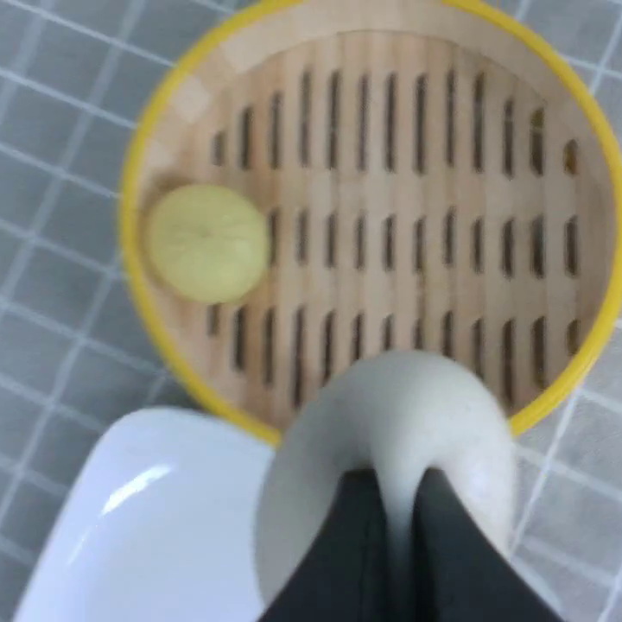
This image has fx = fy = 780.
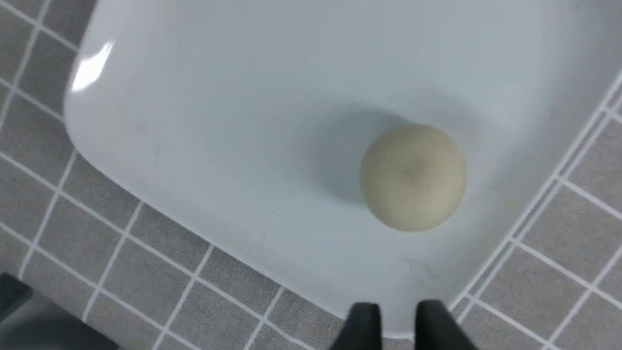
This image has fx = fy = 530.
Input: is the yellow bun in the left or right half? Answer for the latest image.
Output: right
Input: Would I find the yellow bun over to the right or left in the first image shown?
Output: left
